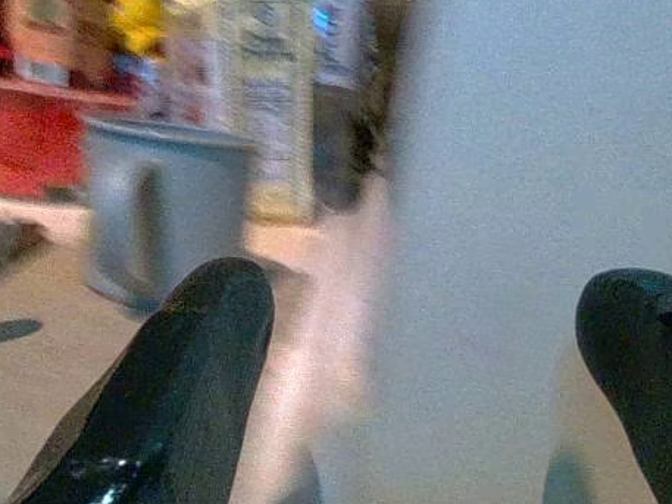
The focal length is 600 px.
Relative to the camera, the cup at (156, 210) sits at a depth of 10 inches.
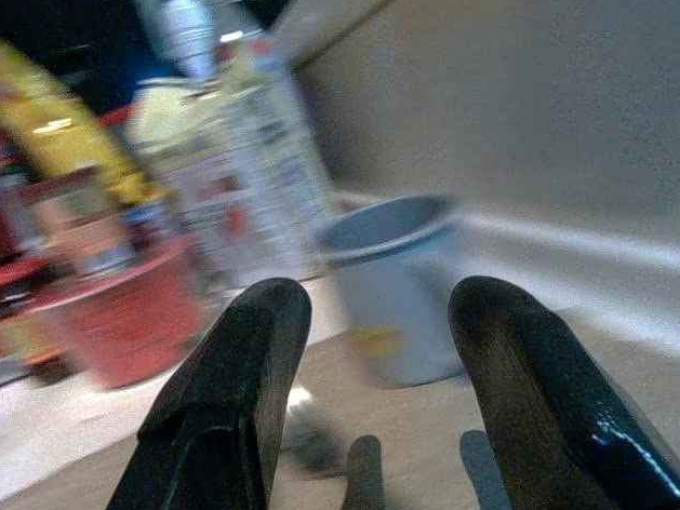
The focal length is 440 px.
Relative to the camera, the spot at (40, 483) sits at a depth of 10 inches.
